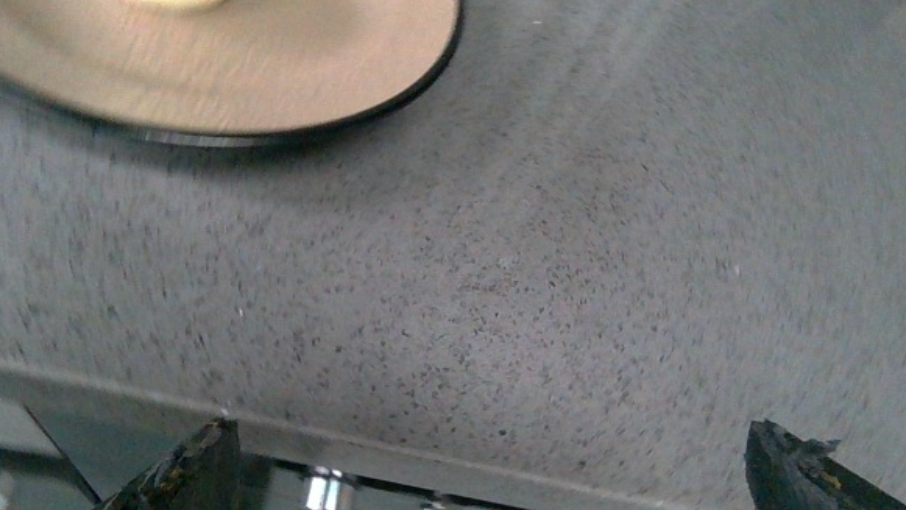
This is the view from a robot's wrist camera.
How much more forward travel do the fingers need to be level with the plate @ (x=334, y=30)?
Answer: That'd be 0.226 meters.
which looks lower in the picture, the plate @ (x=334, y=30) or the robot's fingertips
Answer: The robot's fingertips are lower in the picture.
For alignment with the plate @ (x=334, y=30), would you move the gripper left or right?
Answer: Left for the plate @ (x=334, y=30).
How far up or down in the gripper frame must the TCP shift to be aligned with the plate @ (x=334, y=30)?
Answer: Move 0.035 meters up.
